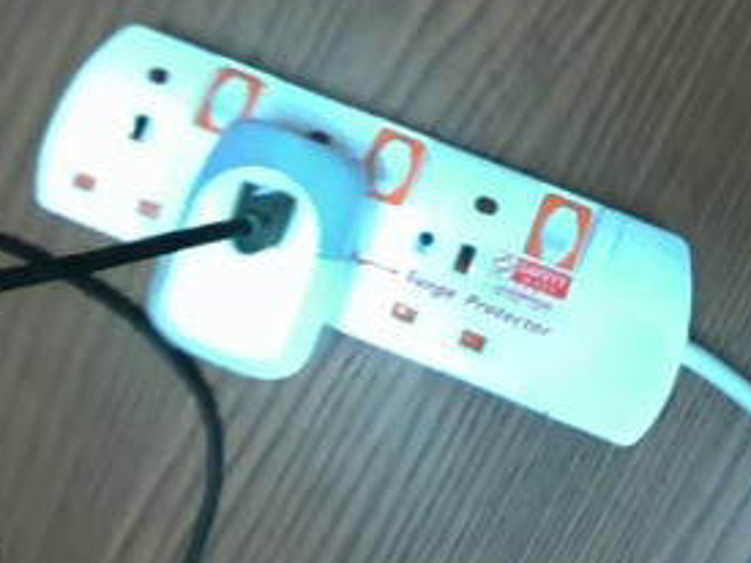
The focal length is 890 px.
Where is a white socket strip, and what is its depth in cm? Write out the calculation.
Pixel: (514, 285)
Edge pixels: (332, 327), (410, 131)
Apparent size = √((410 − 332)² + (327 − 131)²) = 211 px
Actual size ≈ 6.4 cm
Distance from the camera = focal length × actual size ÷ apparent size = 890 × 6.4 ÷ 211 = 27.0 cm
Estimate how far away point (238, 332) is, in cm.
24.3
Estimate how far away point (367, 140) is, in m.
0.27
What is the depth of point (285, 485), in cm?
30.3
